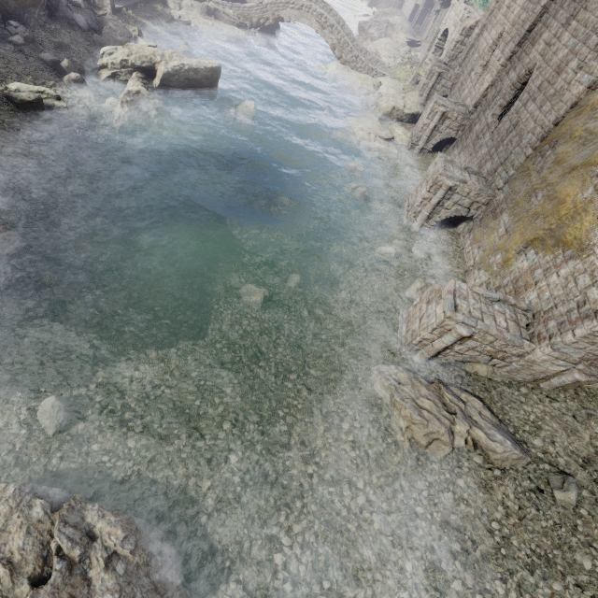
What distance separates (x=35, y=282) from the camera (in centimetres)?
1050

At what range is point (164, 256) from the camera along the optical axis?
1340 cm

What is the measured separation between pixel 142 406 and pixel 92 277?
5650 millimetres

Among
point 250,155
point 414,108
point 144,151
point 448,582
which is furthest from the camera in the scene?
point 414,108

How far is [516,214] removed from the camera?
536 inches

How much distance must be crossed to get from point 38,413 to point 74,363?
1627 millimetres

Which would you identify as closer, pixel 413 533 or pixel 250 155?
pixel 413 533

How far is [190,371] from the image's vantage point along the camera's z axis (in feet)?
33.9

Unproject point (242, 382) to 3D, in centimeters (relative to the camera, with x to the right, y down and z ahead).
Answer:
(-199, 294, 1050)

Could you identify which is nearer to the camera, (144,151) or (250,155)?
(144,151)

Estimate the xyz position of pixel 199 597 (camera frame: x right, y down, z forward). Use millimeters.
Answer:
(-2345, 7036, 7047)

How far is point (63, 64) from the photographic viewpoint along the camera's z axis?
644 inches

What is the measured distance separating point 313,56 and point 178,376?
40.1 m

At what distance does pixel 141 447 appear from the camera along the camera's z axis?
28.2ft

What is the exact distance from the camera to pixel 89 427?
8.57m

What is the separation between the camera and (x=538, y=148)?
1366 cm

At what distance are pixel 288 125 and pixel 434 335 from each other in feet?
71.0

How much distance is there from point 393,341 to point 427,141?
1869 cm

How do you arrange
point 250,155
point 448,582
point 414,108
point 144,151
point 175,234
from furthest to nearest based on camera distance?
point 414,108 > point 250,155 > point 144,151 > point 175,234 > point 448,582

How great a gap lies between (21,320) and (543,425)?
17.9 m

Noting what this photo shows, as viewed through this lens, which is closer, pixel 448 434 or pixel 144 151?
pixel 448 434

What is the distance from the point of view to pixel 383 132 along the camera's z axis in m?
24.4

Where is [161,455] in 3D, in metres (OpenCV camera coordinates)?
(-3.96, 4.50, 8.60)
